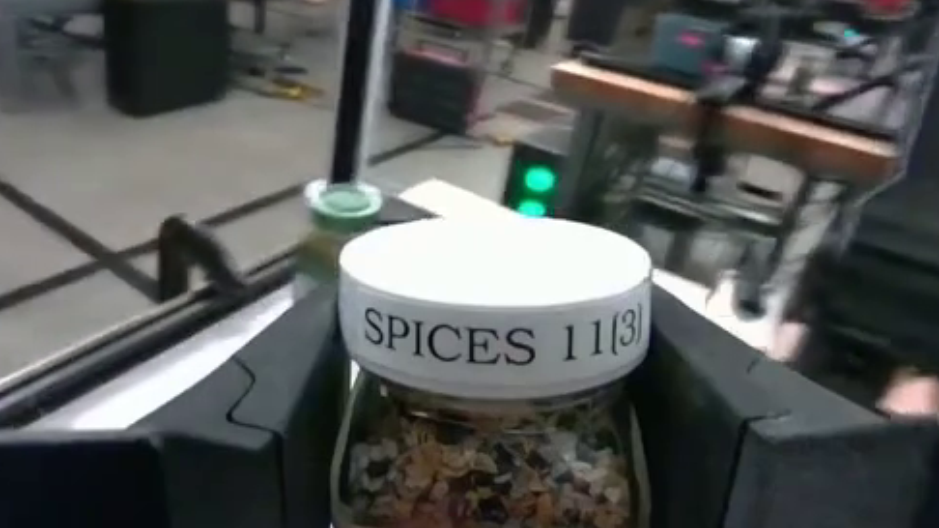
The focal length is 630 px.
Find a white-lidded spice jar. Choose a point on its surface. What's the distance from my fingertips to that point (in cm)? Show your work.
Where the fingertips would meet: at (473, 314), depth ≈ 11.0 cm
White-lidded spice jar: at (495, 314), depth ≈ 7.4 cm
Ahead = object depth - fingertip depth = 7.4 - 11.0 = -3.6 cm
Right of the fingertips ≈ -0.1 cm
Down from the fingertips ≈ -0.6 cm
Distance = √(ahead² + right² + down²) = √((-3.6)² + (-0.1)² + (-0.6)²) = 3.7 cm
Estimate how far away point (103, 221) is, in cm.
215.6
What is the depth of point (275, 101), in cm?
355.6
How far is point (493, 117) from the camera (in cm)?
390.6
